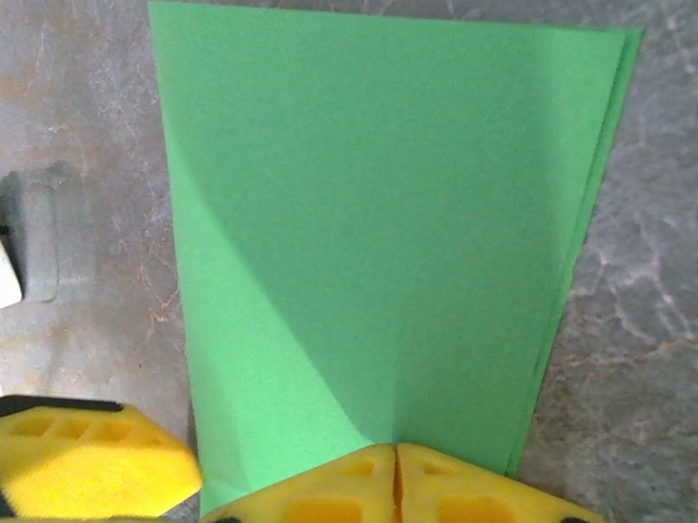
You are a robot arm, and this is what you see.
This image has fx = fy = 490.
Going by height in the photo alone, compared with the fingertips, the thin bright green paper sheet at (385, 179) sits higher.
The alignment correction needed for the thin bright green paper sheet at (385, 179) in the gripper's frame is 0.3cm to the left and 5.3cm up.
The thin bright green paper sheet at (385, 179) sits 7.9cm from the camera.
